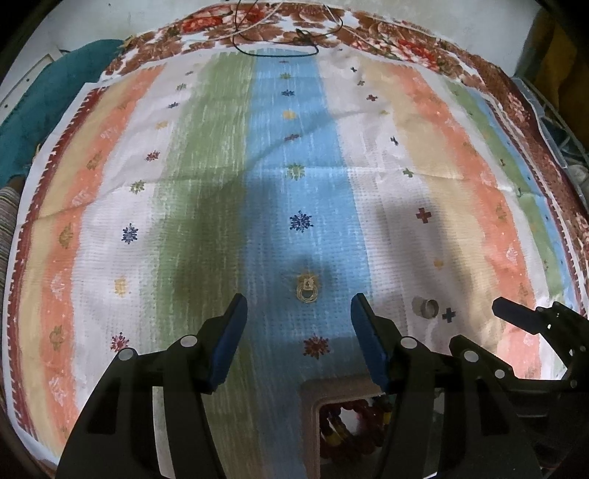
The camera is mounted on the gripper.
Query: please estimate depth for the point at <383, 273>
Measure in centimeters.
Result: 20.4 cm
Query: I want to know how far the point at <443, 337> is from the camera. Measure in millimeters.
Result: 183 mm
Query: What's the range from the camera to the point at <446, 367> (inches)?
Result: 2.5 in
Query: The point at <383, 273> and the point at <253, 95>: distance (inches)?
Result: 12.2 in
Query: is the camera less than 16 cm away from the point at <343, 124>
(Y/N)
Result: N
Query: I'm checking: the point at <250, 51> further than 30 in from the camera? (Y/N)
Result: N
